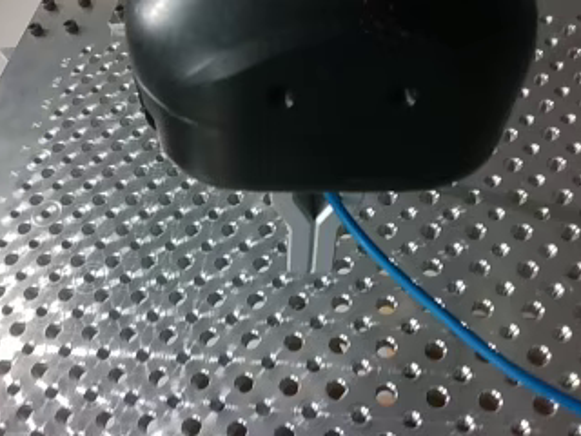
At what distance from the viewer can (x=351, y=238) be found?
272mm

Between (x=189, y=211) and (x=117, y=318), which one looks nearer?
(x=117, y=318)

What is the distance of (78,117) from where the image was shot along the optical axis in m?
0.353

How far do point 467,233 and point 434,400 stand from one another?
8.1 cm

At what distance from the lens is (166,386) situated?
243 millimetres

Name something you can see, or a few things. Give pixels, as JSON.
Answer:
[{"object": "blue cable", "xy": [442, 315]}]

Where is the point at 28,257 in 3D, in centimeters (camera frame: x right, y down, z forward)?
(-14.3, 2.1, 29.6)

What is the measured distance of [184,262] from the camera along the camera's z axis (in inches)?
11.10

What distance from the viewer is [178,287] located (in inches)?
10.68

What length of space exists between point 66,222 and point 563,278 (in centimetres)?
25.3

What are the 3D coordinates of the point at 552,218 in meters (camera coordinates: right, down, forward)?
(0.121, 0.001, 0.262)

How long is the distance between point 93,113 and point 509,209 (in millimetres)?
254

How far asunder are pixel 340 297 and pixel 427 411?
0.062m

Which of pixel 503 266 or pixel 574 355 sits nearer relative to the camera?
pixel 574 355

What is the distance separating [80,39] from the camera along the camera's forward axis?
400 mm

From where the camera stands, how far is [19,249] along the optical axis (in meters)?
0.300

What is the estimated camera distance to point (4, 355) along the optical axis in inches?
10.41

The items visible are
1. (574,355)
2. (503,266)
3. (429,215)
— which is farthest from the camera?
(429,215)
